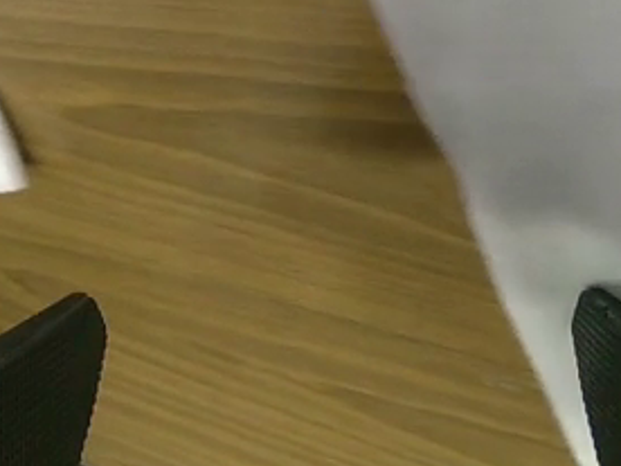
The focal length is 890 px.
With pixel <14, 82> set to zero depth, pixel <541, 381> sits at -3 centimetres.
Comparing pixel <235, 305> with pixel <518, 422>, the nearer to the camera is pixel <518, 422>.
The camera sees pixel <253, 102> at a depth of 16 centimetres.
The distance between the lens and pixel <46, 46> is 19 centimetres.
